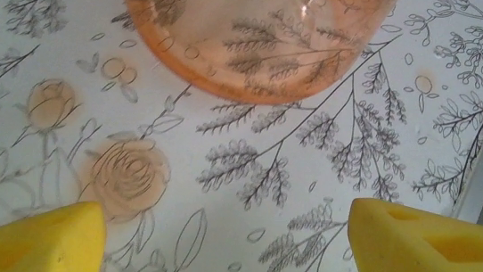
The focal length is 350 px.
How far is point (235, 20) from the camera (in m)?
0.15
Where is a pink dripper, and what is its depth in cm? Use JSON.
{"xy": [245, 44], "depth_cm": 15.1}
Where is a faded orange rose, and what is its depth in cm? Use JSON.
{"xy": [122, 176], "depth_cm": 12.3}
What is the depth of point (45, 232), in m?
0.07
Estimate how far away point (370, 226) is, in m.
0.08
